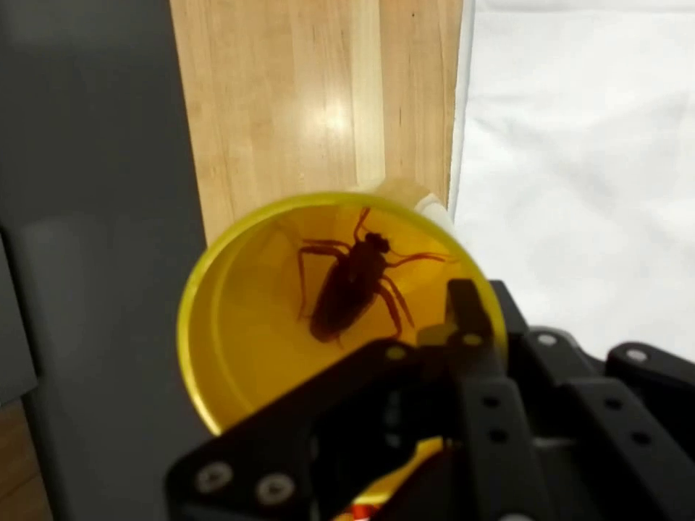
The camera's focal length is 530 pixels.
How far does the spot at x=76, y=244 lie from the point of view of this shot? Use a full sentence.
The depth of the spot at x=76, y=244 is 2.26 m.
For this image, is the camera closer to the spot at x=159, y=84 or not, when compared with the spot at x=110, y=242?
Yes.
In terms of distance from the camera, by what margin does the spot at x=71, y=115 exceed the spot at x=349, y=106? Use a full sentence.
Behind the spot at x=349, y=106, at a greater camera distance, sits the spot at x=71, y=115, by 1.59 m.
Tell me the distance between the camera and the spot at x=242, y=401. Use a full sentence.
The spot at x=242, y=401 appears at a camera distance of 0.17 m.
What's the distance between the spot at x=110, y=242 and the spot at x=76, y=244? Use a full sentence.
From the spot at x=110, y=242 to the spot at x=76, y=244 it is 0.19 m.
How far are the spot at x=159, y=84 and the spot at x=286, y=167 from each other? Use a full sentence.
The distance from the spot at x=159, y=84 to the spot at x=286, y=167 is 1.53 m.
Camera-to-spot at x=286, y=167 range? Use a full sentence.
The spot at x=286, y=167 lies at roughly 0.49 m from the camera.
